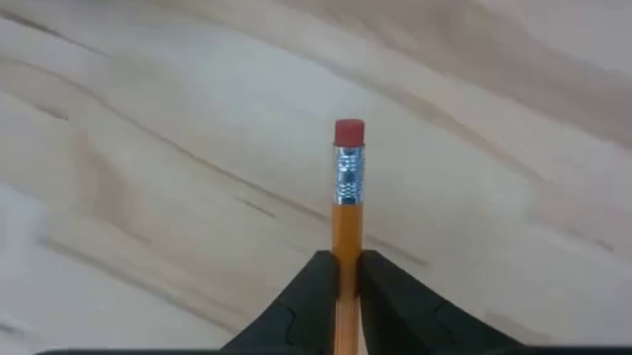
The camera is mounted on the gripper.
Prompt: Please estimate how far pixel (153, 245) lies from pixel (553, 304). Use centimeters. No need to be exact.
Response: around 19 centimeters

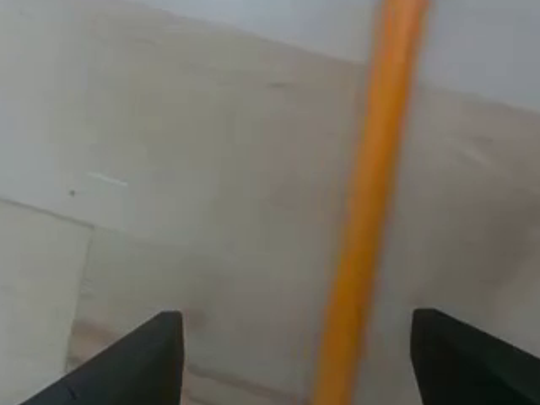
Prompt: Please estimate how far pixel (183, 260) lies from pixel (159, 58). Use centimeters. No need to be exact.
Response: around 4 centimeters

